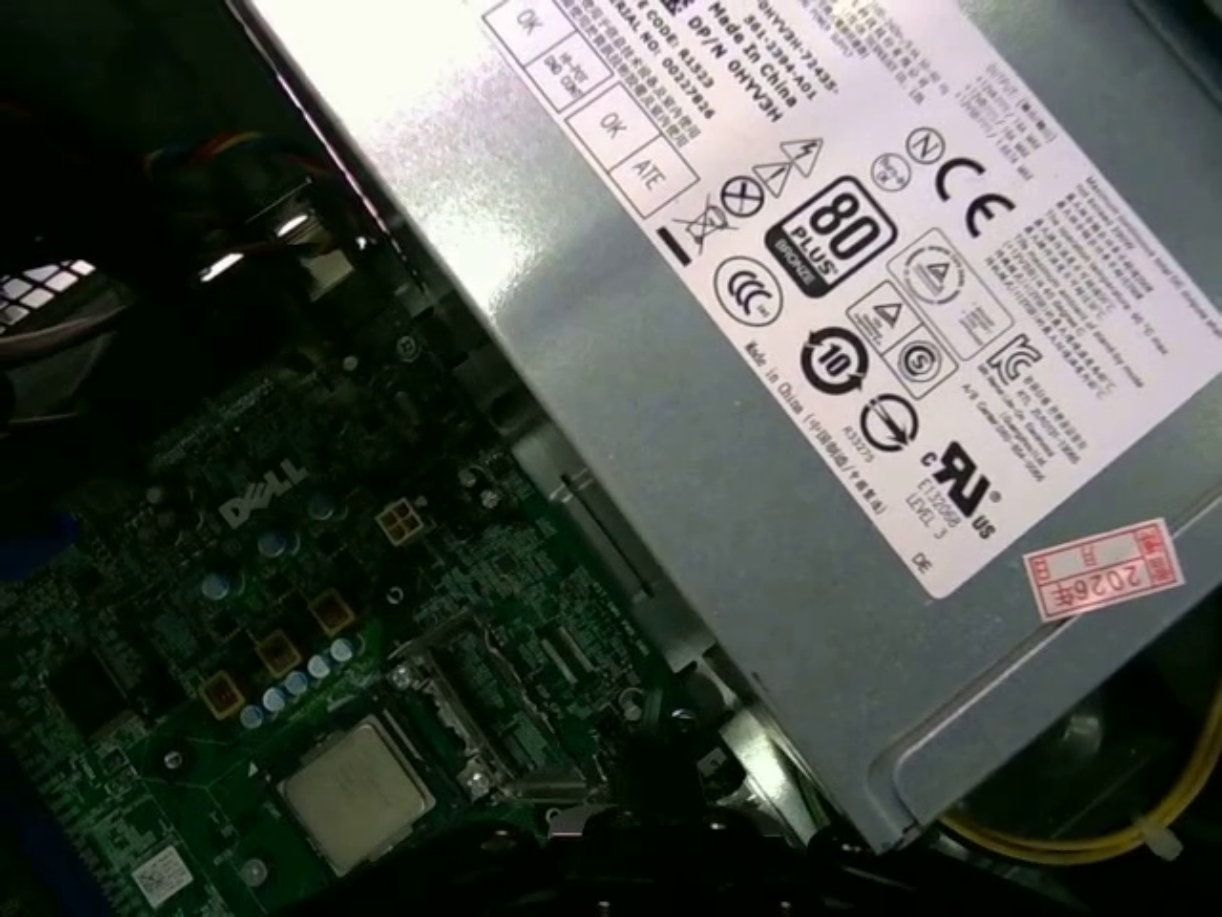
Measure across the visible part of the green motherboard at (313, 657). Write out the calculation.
True span ≈ 15.9 cm
Endpoints: (64, 829), (545, 499)
Span in pixels = √((545 - 64)² + (829 - 499)²) = 583 px
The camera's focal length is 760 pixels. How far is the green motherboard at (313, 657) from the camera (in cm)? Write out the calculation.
Distance from the camera = focal length × true span / span in pixels = 760 × 15.9 / 583 = 20.7 cm
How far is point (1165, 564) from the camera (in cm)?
7.5
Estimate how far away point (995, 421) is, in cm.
7.6
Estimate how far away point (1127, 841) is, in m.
0.149
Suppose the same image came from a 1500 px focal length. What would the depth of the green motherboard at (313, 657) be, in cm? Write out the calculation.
Distance from the camera = focal length × true span / span in pixels = 1500 × 15.9 / 583 = 40.9 cm
